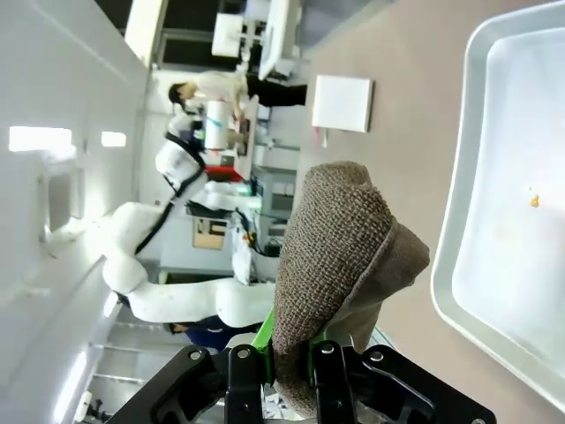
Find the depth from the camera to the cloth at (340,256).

100 millimeters

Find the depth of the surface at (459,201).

340 millimeters

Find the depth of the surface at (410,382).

82 millimeters

